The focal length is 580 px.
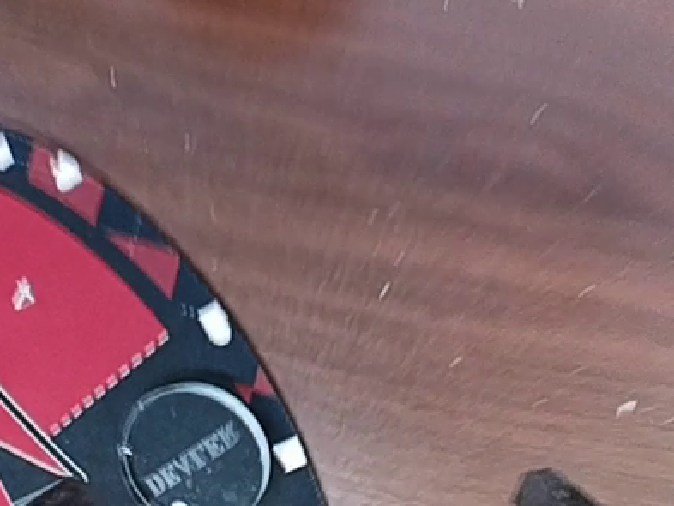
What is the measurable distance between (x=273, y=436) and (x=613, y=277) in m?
0.144

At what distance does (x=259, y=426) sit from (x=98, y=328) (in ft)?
0.256

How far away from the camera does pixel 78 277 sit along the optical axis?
23.0 centimetres

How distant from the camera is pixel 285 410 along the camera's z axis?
21.7 centimetres

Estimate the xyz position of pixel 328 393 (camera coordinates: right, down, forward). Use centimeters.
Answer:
(-0.3, 5.3, 21.8)

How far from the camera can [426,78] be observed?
0.222 metres

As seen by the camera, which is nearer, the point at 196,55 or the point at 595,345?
the point at 595,345

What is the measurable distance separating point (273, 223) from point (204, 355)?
0.191ft

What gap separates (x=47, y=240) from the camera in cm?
23.3

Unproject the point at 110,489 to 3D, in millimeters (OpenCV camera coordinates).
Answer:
(-94, 103, 222)

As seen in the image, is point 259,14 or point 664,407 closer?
point 664,407

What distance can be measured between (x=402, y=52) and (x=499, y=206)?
0.073 metres

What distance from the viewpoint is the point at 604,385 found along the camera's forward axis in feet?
0.677

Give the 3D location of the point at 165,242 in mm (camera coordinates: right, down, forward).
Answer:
(-69, -4, 228)

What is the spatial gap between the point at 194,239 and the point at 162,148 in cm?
4.1

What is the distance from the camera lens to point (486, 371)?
0.696ft

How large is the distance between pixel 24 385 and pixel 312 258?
0.142m

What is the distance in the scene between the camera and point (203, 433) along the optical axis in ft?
0.713

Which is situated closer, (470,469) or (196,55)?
(470,469)

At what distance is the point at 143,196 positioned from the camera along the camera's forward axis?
0.232 meters

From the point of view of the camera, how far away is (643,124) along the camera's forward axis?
211 millimetres
